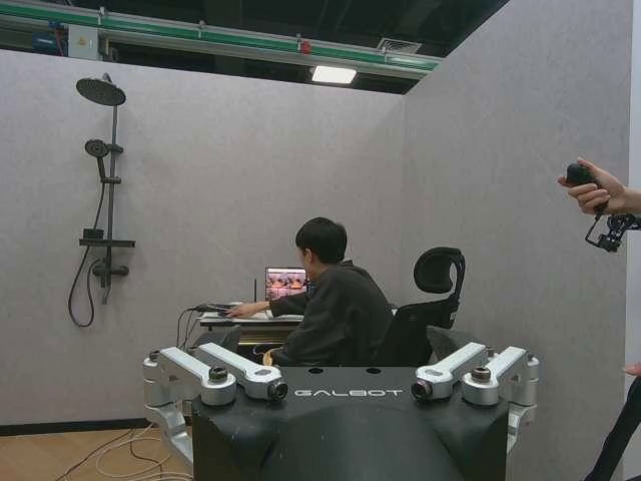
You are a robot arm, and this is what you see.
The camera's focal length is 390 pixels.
Of the wall-mounted shower located at column 108, row 200 and pixel column 615, row 408, the more distant from the viewpoint is the wall-mounted shower located at column 108, row 200.
The actual distance between the wall-mounted shower located at column 108, row 200 and pixel column 589, row 126 is close to 2.32 m.
The depth at pixel column 261, row 158 is 2.45 m.
From pixel column 426, row 78 to pixel column 43, row 48 it is 3.49 m.
Comparing pixel column 589, row 126 with pixel column 43, row 48, the object at greater depth is pixel column 43, row 48.
The vector from pixel column 261, row 158 to pixel column 21, row 42 has a length of 3.48 m.
The distance from pixel column 51, row 207 to pixel column 615, row 408 is 2.69 m.
